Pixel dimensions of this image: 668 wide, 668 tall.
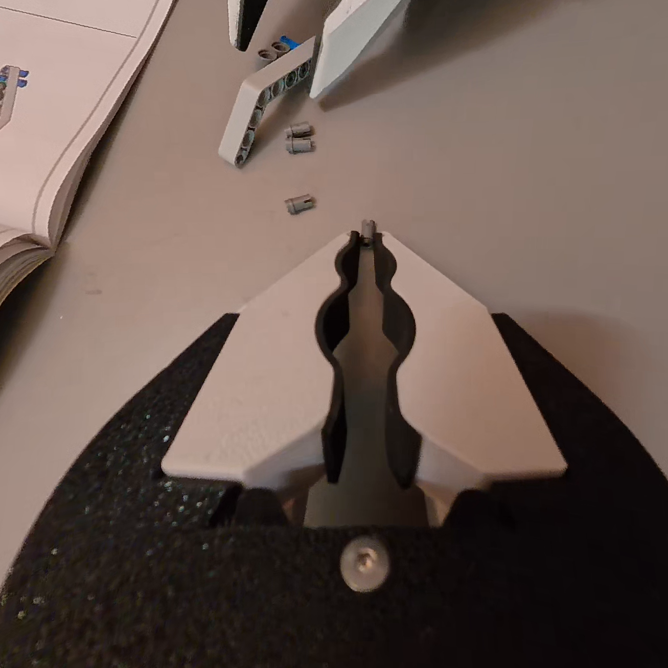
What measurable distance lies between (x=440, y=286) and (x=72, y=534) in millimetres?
84

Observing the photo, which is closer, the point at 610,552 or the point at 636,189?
the point at 610,552

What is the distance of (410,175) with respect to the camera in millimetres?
151

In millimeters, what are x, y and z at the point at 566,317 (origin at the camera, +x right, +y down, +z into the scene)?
(83, -7, 140)

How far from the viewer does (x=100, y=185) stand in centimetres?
16.3

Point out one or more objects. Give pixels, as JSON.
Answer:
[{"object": "grey pin", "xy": [368, 229]}]

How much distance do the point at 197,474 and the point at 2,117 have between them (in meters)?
0.179

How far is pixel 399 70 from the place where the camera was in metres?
0.157

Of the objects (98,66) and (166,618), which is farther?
(98,66)

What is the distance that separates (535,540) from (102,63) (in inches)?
8.54

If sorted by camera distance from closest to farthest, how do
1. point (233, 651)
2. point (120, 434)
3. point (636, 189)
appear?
point (233, 651) < point (120, 434) < point (636, 189)

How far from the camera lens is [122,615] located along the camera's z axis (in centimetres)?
5.2

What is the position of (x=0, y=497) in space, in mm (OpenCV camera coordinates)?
(-106, 51, 152)

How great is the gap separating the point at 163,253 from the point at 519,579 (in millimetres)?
148

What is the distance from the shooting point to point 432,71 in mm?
155

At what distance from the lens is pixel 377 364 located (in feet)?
0.475

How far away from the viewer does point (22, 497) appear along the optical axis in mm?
151

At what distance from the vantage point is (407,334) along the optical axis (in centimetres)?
9.8
